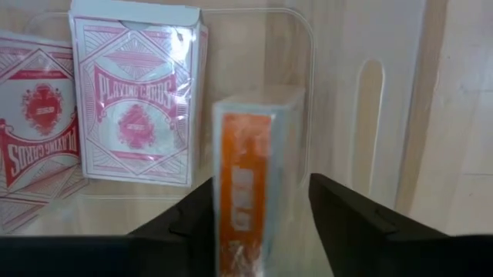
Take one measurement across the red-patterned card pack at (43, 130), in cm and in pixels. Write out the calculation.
Actual size ≈ 8.5 cm
Edge pixels: (43, 39), (43, 206)
Apparent size = 206 - 39 = 167 px
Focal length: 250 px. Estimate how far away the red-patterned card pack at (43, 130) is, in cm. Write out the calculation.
Distance = focal length × actual size / apparent size = 250 × 8.5 / 167 = 12.7 cm
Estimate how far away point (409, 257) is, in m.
0.049
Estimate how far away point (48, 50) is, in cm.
12.1
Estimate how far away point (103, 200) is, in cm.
17.6
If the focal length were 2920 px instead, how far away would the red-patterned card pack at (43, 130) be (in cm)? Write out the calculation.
Distance = focal length × actual size / apparent size = 2920 × 8.5 / 167 = 148.6 cm
